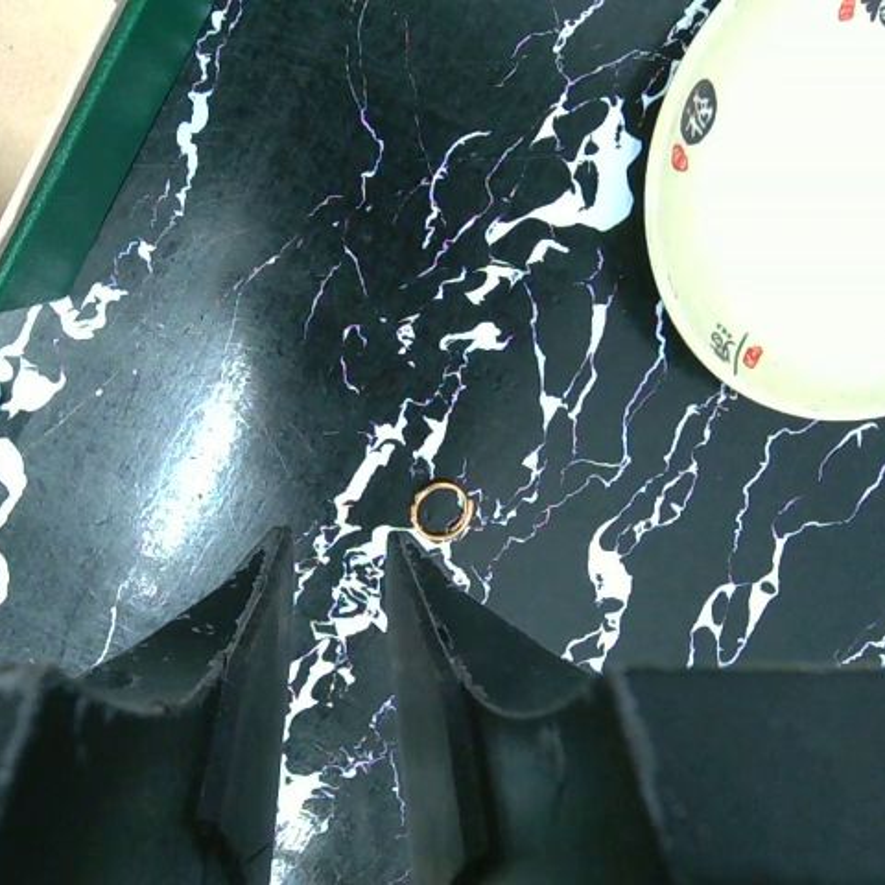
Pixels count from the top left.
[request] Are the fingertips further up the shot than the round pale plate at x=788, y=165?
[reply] No.
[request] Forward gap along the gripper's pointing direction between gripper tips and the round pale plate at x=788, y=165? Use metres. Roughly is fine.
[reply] Something like 0.14 m.
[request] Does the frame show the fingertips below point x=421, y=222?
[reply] Yes.
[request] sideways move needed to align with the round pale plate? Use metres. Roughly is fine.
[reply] My estimate is 0.14 m right.
